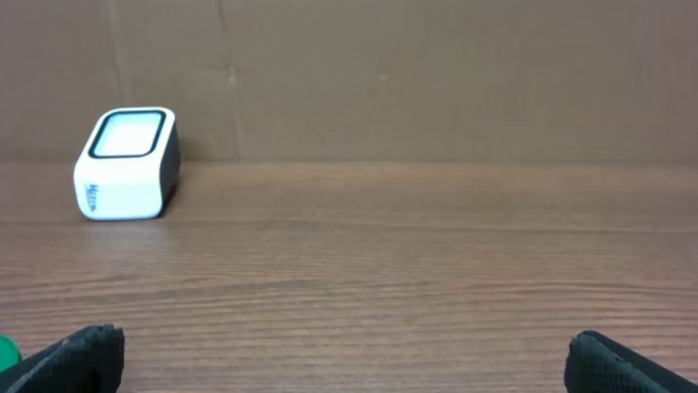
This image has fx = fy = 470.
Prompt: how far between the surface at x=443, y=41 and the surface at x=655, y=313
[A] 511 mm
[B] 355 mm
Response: B

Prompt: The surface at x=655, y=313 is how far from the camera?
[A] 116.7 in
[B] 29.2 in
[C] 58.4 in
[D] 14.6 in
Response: D

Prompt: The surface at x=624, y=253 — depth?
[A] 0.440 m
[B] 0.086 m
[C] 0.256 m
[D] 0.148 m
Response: A

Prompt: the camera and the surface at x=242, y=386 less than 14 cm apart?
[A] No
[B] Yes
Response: A

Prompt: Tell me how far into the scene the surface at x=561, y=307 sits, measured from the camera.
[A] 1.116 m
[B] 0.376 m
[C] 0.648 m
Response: B

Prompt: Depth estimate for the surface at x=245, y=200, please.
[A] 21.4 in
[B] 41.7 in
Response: A

